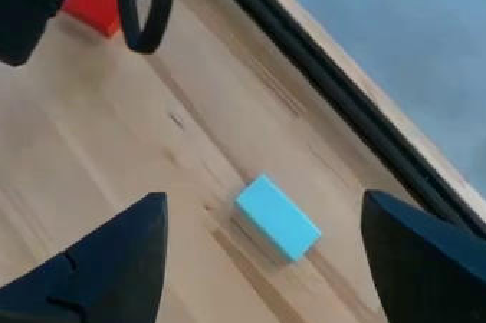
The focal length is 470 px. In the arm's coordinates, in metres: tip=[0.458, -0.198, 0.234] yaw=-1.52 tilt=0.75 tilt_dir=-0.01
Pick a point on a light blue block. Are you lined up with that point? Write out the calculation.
Light blue block: at (275, 216)
Spot straight below the gripper: (222, 282)
Gap right in the picture ≈ 0.037 m
Gap up in the picture ≈ 0.044 m
Picture right, in the arm's axes = (cos(yaw), sin(yaw)) = (cos(-1.52), sin(-1.52)) = (0.051, -0.999)
Picture up, in the arm's axes = (-sin(yaw), cos(yaw)) = (0.999, 0.051)
Move = gap right × picture right + gap up × picture up = 0.037 × (0.051, -0.999) + 0.044 × (0.999, 0.051) = (0.046, -0.035) m
Target = tip + move = (0.458, -0.198) + (0.046, -0.035) = (0.504, -0.233) m
Length of the move = √(0.046² + (-0.035)²) = 0.058 m
Lined up (within 0.02 m)? 0.058 ≥ 0.02, so no
